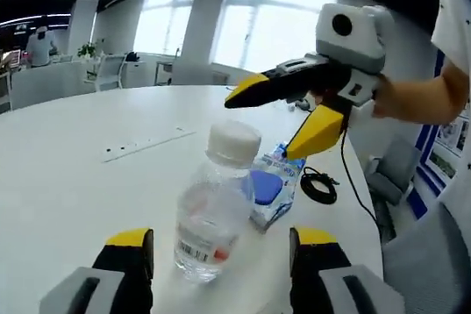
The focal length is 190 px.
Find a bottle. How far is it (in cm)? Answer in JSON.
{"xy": [215, 207], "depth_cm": 11.5}
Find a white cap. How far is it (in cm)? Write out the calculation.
Pixel: (232, 146)
Edges: (209, 137), (257, 150)
Size in pixels = sqrt((257 - 209)**2 + (150 - 137)**2) = 50 px
Physical size ~ 3.0 cm
Distance = focal length * physical size / size in pixels = 190 * 3.0 / 50 = 11.4 cm
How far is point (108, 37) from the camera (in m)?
4.03
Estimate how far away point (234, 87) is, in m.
1.74
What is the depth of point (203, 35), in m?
2.66
